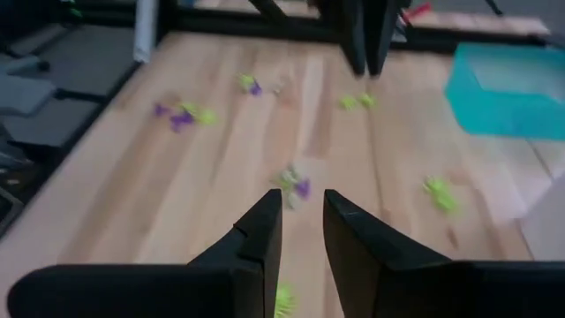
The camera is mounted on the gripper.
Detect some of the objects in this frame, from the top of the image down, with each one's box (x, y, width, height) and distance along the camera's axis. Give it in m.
- teal plastic bin: [446, 43, 119, 97]; 0.450 m
- green plastic toy: [238, 74, 18, 17]; 0.453 m
- purple plastic toy: [249, 80, 13, 15]; 0.440 m
- green plastic toy: [359, 93, 17, 15]; 0.428 m
- green plastic toy: [340, 95, 18, 15]; 0.424 m
- green plastic toy: [180, 102, 20, 15]; 0.407 m
- purple plastic toy: [154, 103, 16, 14]; 0.404 m
- green plastic toy: [193, 110, 24, 15]; 0.397 m
- purple plastic toy: [178, 111, 16, 13]; 0.395 m
- green plastic toy: [273, 165, 26, 28]; 0.333 m
- green plastic toy: [424, 178, 34, 36]; 0.326 m
- purple plastic toy: [294, 178, 16, 22]; 0.324 m

